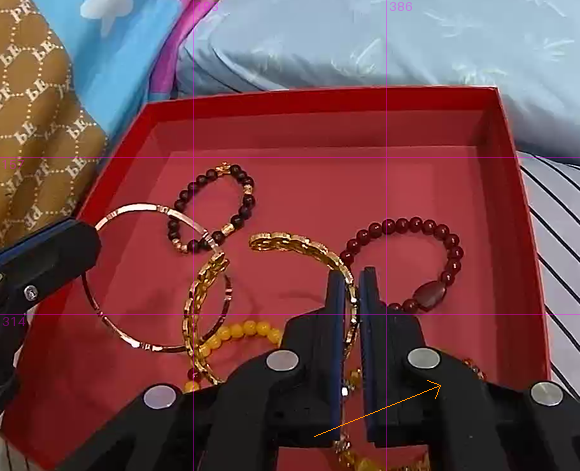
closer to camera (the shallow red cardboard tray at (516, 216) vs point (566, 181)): shallow red cardboard tray at (516, 216)
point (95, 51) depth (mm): 273
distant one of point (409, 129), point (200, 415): point (409, 129)
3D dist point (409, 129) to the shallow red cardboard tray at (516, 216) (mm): 99
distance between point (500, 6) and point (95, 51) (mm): 349
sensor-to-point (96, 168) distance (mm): 293
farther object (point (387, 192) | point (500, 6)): point (500, 6)
